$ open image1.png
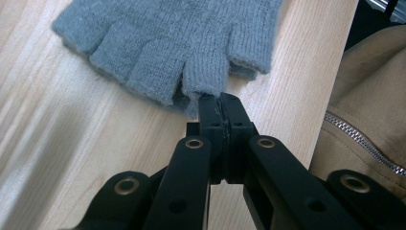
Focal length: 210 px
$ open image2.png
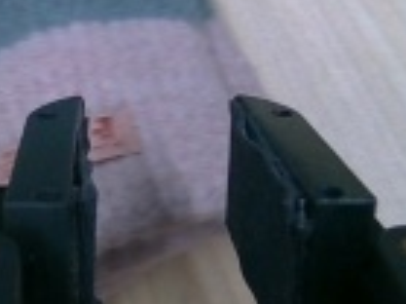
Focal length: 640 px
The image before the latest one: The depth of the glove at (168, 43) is 115 millimetres.
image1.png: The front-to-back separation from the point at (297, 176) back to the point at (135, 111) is 71 millimetres.
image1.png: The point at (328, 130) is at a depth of 166 millimetres.
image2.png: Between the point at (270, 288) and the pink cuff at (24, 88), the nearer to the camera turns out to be the point at (270, 288).
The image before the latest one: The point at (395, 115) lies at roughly 157 millimetres from the camera.
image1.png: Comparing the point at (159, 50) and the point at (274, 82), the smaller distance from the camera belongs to the point at (159, 50).
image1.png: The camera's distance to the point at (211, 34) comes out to 121 millimetres.
